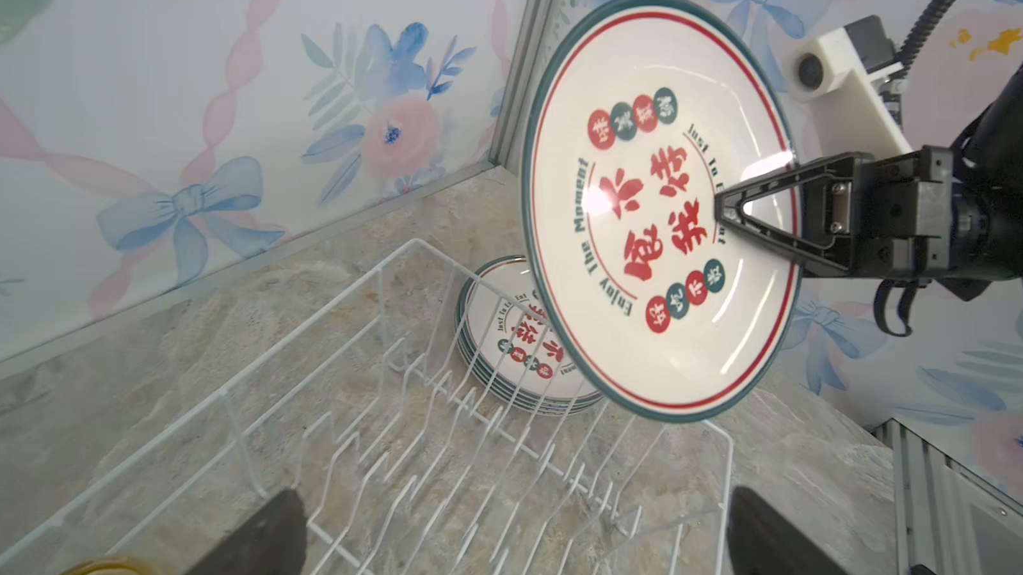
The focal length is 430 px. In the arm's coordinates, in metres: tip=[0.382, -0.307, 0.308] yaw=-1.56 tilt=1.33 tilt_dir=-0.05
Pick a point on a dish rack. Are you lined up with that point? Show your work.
Dish rack: pixel (494, 519)
Going straight down, the gripper lands: below the picture
Offset right in the picture ≈ 0.058 m
Offset up in the picture ≈ 0.111 m
Picture right, in the arm's axes = (cos(yaw), sin(yaw)) = (cos(-1.56), sin(-1.56)) = (0.011, -1.000)
Picture up, in the arm's axes = (-sin(yaw), cos(yaw)) = (1.000, 0.011)
Move = offset right × picture right + offset up × picture up = 0.058 × (0.011, -1.000) + 0.111 × (1.000, 0.011) = (0.112, -0.057) m
Goal = tip + move = (0.382, -0.307) + (0.112, -0.057) = (0.494, -0.364) m
Distance to move = √(0.112² + (-0.057)²) = 0.126 m
Lined up (within 0.02 m)? 0.126 ≥ 0.02, so no
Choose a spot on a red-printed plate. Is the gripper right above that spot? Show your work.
Red-printed plate: pixel (656, 117)
Going straight down, the gripper lands: below the picture
Offset right in the picture ≈ 0.075 m
Offset up in the picture ≈ 0.188 m
Picture right, in the arm's axes = (cos(yaw), sin(yaw)) = (cos(-1.56), sin(-1.56)) = (0.011, -1.000)
Picture up, in the arm's axes = (-sin(yaw), cos(yaw)) = (1.000, 0.011)
Move = offset right × picture right + offset up × picture up = 0.075 × (0.011, -1.000) + 0.188 × (1.000, 0.011) = (0.189, -0.073) m
Goal = tip + move = (0.382, -0.307) + (0.189, -0.073) = (0.571, -0.380) m
Distance to move = √(0.189² + (-0.073)²) = 0.203 m
Lined up (within 0.02 m)? 0.203 ≥ 0.02, so no
